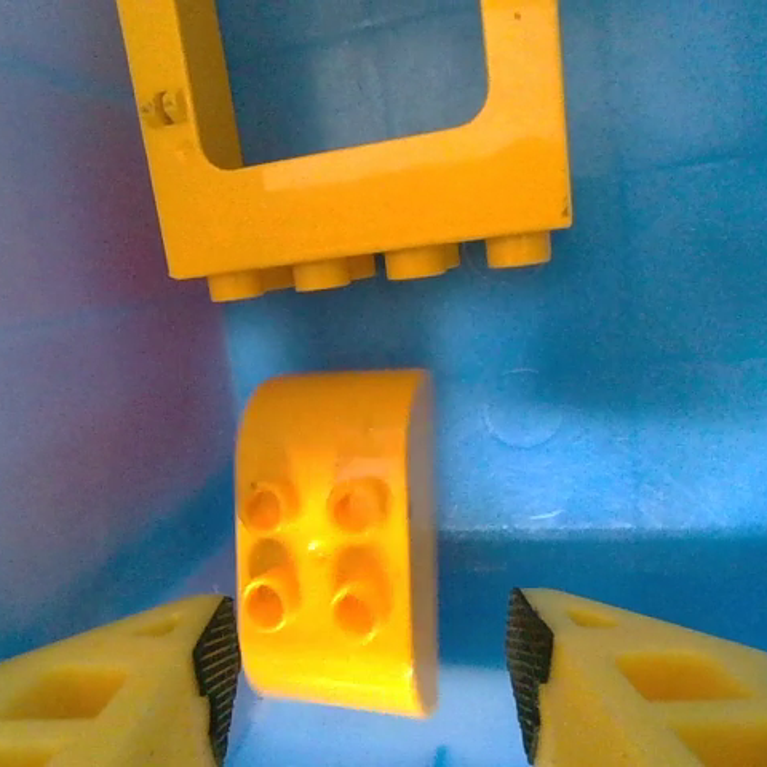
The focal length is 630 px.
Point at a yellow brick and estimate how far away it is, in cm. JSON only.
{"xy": [336, 536], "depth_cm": 11.2}
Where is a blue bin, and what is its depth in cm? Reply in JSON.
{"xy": [695, 384], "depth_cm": 11.5}
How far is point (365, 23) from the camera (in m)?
0.114
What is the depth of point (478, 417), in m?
0.128
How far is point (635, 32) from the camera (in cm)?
10.4
